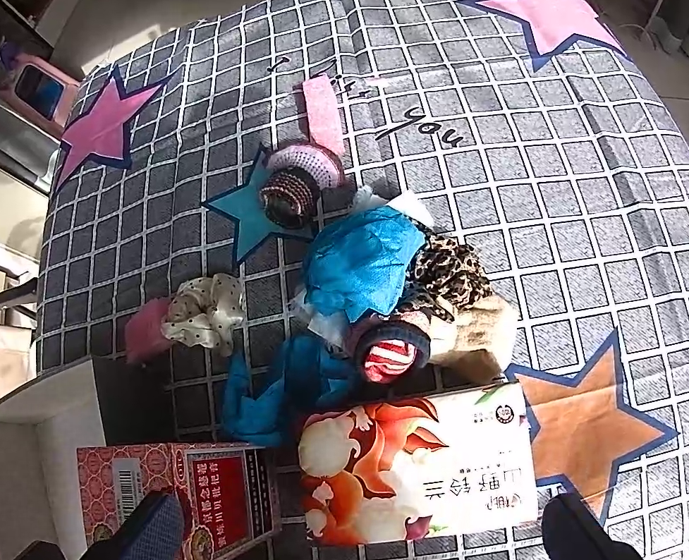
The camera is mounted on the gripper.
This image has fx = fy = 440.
Q: Between point (478, 184) and point (577, 149), how far is it? Use metres. Just the number.
A: 0.112
Q: If I'm looking through this camera, how far away is point (621, 419)? Use metres. Just the number.
A: 0.277
Q: Give me the range from the camera to point (451, 472). Use metres. Just the number.
A: 0.240
